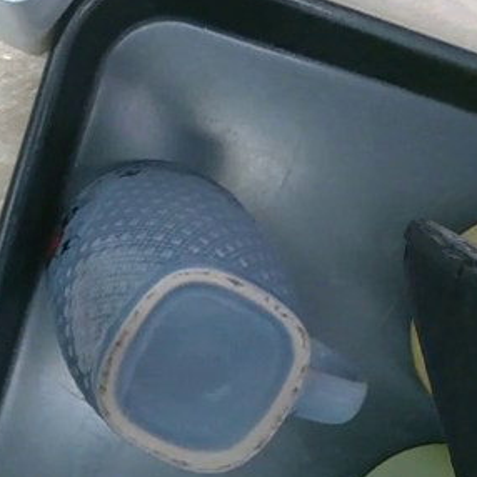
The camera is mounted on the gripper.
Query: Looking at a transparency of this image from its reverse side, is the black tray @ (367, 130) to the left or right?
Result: Left.
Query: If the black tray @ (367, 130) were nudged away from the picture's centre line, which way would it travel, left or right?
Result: Right.
